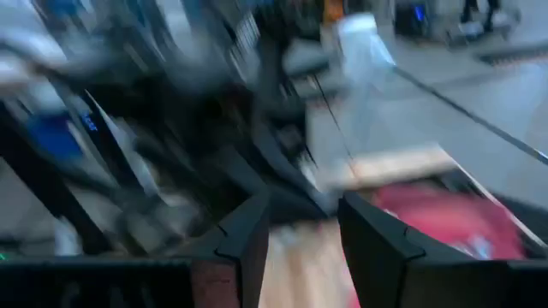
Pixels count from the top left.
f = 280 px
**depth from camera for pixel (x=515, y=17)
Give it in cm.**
roughly 398.8 cm

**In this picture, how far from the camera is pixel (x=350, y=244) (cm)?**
roughly 8.9 cm

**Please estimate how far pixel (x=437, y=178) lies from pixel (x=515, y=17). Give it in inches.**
roughly 200.4 in

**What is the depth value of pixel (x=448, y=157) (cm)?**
roughly 62.0 cm

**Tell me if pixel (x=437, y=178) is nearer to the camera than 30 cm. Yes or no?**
no

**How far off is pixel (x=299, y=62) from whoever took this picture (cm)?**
roughly 97.4 cm

